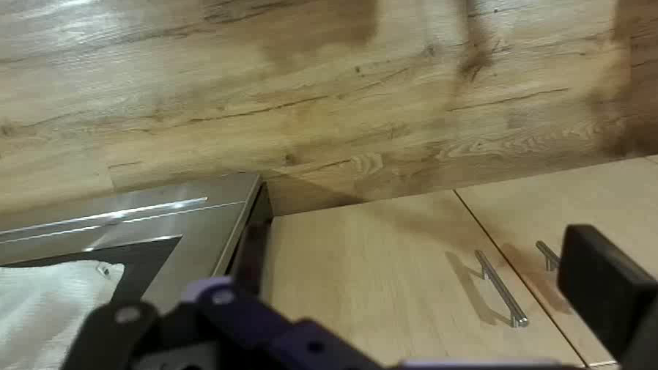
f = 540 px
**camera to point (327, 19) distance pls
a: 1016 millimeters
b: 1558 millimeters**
a

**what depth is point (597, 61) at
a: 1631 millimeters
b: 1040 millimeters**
b

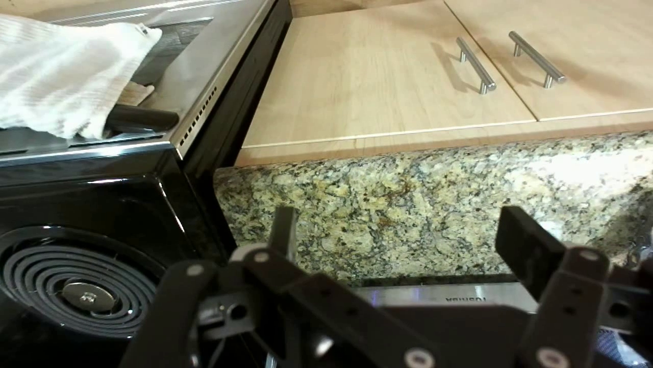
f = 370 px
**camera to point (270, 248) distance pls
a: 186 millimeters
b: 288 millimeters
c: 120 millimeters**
c

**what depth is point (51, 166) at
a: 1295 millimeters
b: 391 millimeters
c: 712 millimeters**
b

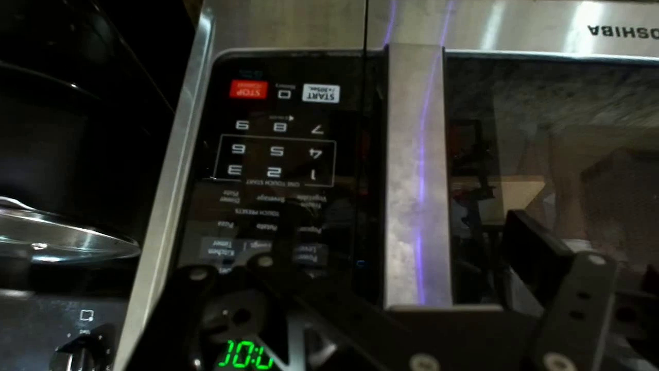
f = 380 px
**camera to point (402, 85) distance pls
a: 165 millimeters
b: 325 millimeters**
a

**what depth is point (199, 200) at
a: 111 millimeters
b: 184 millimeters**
b

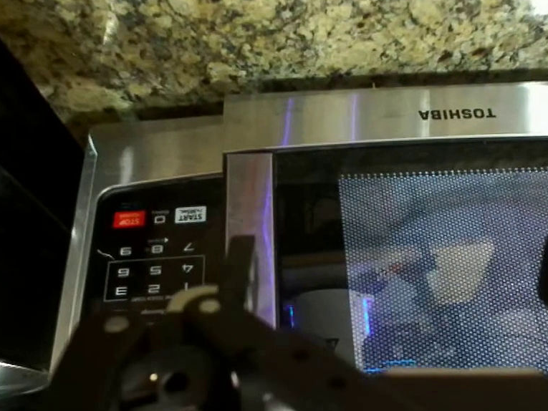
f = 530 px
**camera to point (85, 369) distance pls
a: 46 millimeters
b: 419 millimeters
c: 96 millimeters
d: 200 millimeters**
c

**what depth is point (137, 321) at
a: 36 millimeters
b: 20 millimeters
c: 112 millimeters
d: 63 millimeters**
c

